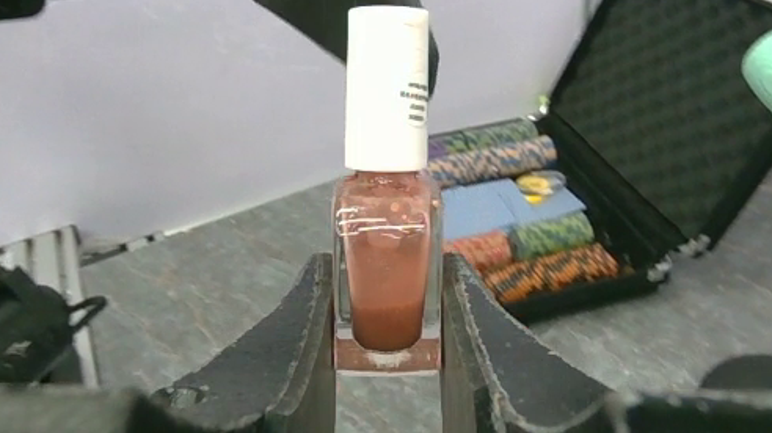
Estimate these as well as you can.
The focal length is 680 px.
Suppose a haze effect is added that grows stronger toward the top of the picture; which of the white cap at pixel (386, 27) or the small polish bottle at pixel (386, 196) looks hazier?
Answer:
the white cap
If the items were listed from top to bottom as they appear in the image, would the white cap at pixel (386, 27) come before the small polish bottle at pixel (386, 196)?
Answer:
yes
